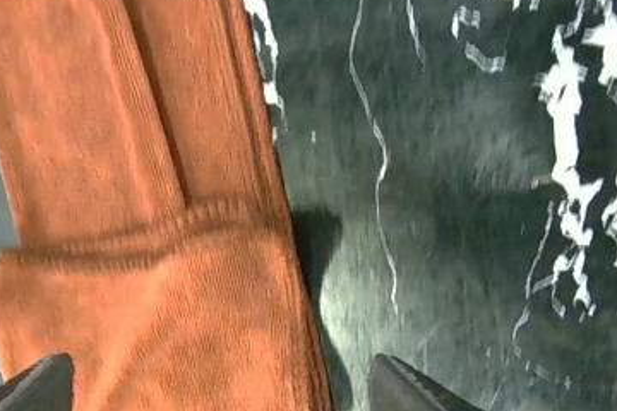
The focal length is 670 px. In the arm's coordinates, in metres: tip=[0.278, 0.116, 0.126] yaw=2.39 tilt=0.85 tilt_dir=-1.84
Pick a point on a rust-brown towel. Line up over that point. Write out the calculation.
Rust-brown towel: pixel (153, 271)
Where the gripper would land: (368, 293)
Gap right in the image ≈ -0.079 m
Gap up in the image ≈ 0.007 m
Image right, in the arm's axes = (cos(yaw), sin(yaw)) = (cos(2.39), sin(2.39)) = (-0.731, 0.683)
Image up, in the arm's axes = (-sin(yaw), cos(yaw)) = (-0.683, -0.731)
Move = gap right × image right + gap up × image up = -0.079 × (-0.731, 0.683) + 0.007 × (-0.683, -0.731) = (0.053, -0.059) m
New position = tip + move = (0.278, 0.116) + (0.053, -0.059) = (0.331, 0.057) m
Length of the move = √(0.053² + (-0.059)²) = 0.079 m
Already lined up (within 0.02 m)? 0.079 ≥ 0.02, so no
